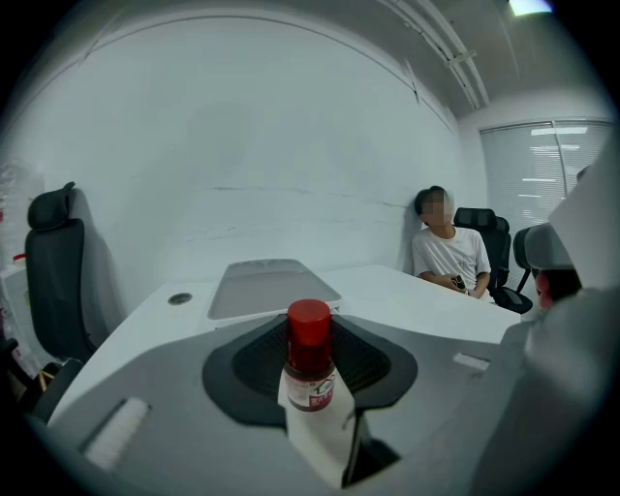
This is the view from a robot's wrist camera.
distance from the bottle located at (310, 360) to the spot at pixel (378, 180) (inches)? They're about 30.6 in apart.
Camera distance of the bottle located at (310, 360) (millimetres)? Looks like 90 mm.
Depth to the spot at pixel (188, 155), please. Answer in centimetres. It's roughly 34.6 cm from the lens.
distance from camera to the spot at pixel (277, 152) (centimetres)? Roughly 46.1 cm from the viewpoint.
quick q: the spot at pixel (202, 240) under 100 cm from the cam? yes
